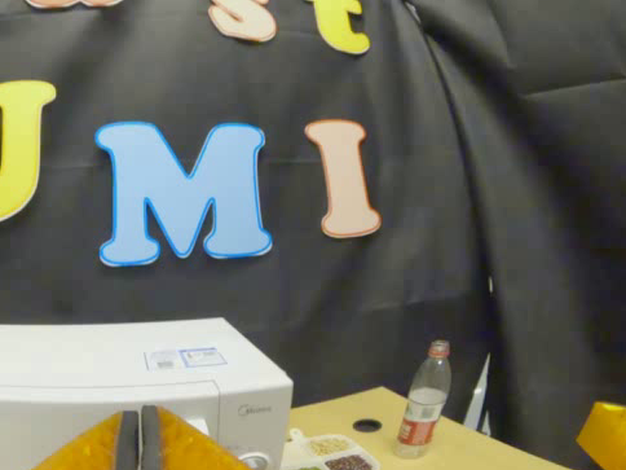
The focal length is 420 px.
From the viewpoint of this photo, the microwave at (83, 398) is 0.307 metres away.
The straight-line distance between the plastic bottle at (422, 386) and the microwave at (83, 398) is 0.499 metres.
The range from the camera to the plastic bottle at (422, 386) is 0.609 metres.
The point at (8, 425) is at a depth of 0.272 metres.
